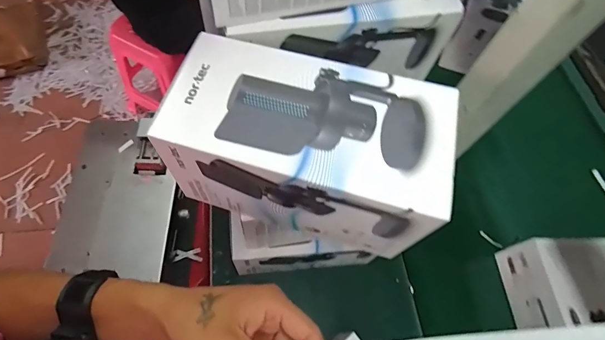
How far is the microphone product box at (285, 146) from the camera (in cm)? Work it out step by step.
Opposite edges: (154, 115), (454, 182)
True span ~ 29.1 cm
Span in pixels = sqrt((454 - 154)**2 + (182 - 115)**2) = 307 px
Focal length ~ 370 px
Depth = focal length * true span / span in pixels = 370 * 29.1 / 307 = 35.1 cm
